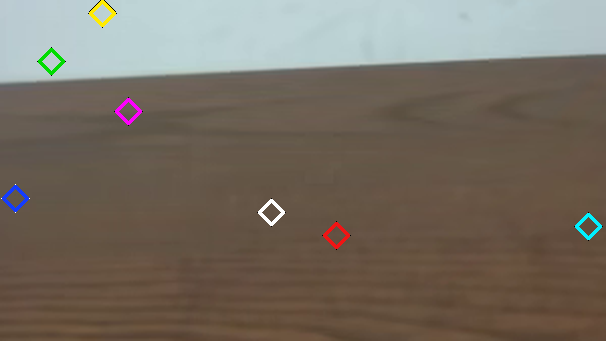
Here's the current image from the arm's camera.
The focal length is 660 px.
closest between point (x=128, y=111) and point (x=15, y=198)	point (x=15, y=198)
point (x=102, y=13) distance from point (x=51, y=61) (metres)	0.076
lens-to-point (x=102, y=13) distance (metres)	0.643
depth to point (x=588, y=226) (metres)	0.372
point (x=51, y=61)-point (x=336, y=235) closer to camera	point (x=336, y=235)
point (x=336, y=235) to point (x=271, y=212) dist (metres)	0.053
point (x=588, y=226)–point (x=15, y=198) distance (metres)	0.392
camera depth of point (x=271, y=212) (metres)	0.439
